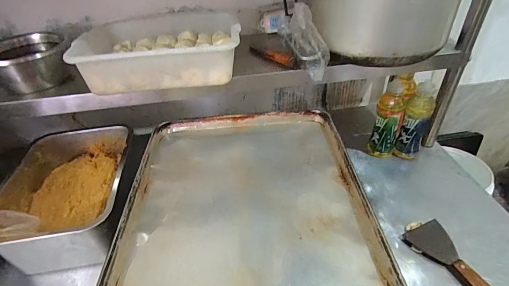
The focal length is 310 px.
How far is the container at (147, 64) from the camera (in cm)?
72.7
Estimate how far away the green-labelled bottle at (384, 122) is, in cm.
86.5
